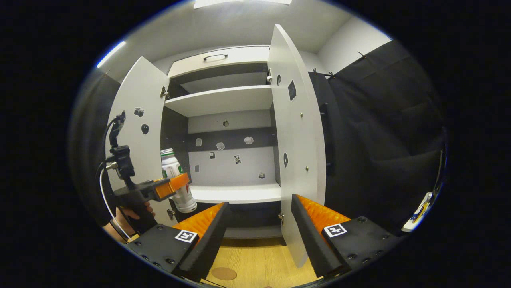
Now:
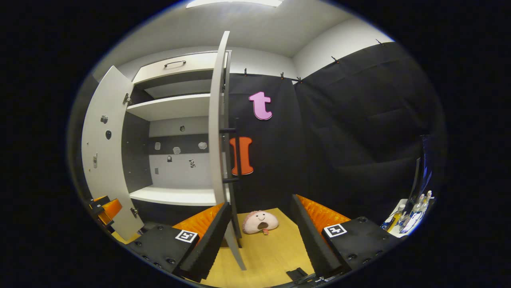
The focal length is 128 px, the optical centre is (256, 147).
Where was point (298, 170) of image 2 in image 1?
[338, 165]
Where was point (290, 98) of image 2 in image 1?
[326, 93]
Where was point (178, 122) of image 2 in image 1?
[220, 117]
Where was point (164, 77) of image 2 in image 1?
[204, 71]
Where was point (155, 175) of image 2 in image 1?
[195, 173]
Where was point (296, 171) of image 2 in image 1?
[336, 166]
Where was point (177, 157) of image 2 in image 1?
[221, 152]
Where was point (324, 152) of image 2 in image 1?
[363, 146]
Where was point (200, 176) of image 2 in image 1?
[246, 172]
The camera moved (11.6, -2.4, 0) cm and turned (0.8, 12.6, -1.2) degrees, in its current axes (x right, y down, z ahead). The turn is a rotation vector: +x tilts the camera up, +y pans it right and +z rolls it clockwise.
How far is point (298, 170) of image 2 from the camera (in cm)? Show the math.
Match in image 1: (338, 165)
Lens distortion: too large to triangulate
Depth by eye ≈ 106.3 cm
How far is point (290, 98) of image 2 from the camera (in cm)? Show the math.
Match in image 1: (326, 93)
Lens distortion: too large to triangulate
Depth by eye ≈ 110.2 cm
